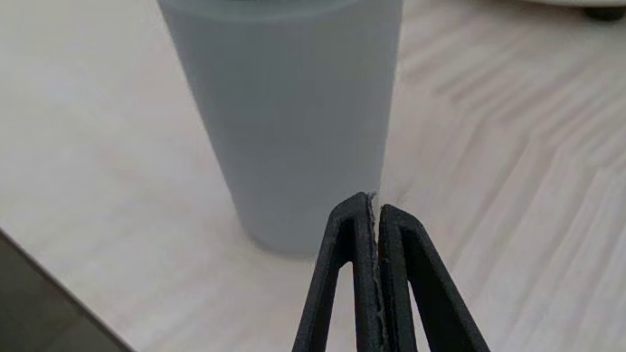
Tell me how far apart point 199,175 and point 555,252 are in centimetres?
15.4

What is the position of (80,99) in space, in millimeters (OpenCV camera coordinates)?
(-122, -40, 319)

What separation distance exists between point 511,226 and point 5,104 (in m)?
0.263

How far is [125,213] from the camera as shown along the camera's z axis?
25.3cm

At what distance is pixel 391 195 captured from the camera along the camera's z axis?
254 mm

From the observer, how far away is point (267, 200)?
0.689ft

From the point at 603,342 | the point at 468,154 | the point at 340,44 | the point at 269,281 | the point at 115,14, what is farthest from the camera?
the point at 115,14

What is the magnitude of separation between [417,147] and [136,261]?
13.4 cm

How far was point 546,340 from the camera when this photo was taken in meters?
0.197

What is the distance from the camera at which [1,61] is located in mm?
353

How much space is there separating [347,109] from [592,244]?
117 mm

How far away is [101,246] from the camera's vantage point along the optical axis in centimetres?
23.9

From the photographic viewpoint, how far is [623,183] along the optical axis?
25.0 cm

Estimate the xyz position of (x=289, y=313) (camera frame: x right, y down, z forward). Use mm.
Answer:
(-8, 50, 212)

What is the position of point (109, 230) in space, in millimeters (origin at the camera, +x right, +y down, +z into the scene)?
(-84, 23, 246)

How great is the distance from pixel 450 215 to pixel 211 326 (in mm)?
106

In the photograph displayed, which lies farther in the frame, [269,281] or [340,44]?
[269,281]

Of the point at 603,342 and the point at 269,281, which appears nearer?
the point at 603,342

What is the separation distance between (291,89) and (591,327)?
13.1cm

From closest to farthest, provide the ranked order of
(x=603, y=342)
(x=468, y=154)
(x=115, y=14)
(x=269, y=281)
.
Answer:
(x=603, y=342) → (x=269, y=281) → (x=468, y=154) → (x=115, y=14)

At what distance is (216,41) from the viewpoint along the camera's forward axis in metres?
0.161

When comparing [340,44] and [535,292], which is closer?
[340,44]

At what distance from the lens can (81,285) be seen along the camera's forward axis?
0.226 m
